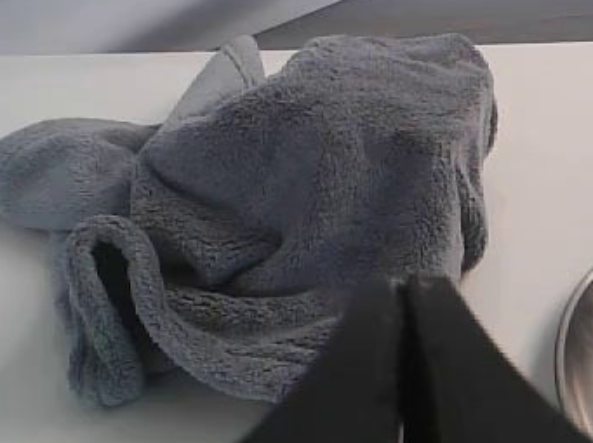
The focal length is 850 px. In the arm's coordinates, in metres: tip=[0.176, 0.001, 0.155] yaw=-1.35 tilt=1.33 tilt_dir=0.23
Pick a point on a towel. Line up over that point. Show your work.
Towel: pixel (287, 205)
Spot straight below the gripper: below the picture
Offset right in the picture ≈ -0.055 m
Offset up in the picture ≈ 0.213 m
Picture right, in the arm's axes = (cos(yaw), sin(yaw)) = (cos(-1.35), sin(-1.35)) = (0.219, -0.976)
Picture up, in the arm's axes = (-sin(yaw), cos(yaw)) = (0.976, 0.219)
Move = offset right · picture right + offset up · picture up = -0.055 · (0.219, -0.976) + 0.213 · (0.976, 0.219) = (0.196, 0.100) m
New position = tip + move = (0.176, 0.001) + (0.196, 0.100) = (0.372, 0.101) m
Length of the move = √(0.196² + 0.100²) = 0.220 m
Already lined up (within 0.02 m)? 0.220 ≥ 0.02, so no
